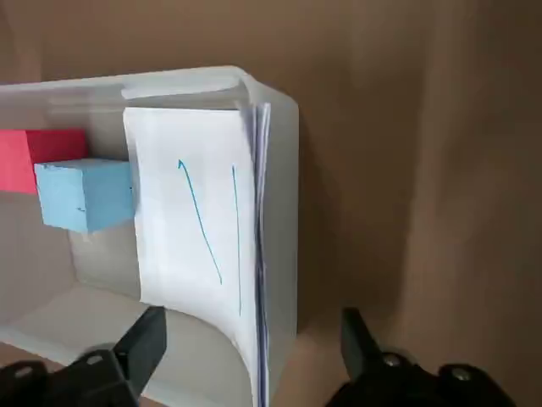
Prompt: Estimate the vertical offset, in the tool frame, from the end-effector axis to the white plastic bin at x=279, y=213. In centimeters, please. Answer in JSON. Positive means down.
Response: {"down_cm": -3.8}

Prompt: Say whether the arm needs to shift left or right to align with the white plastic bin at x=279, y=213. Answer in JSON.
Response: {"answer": "right"}

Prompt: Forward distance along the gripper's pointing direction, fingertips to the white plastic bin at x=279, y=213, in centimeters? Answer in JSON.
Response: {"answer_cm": 7.7}

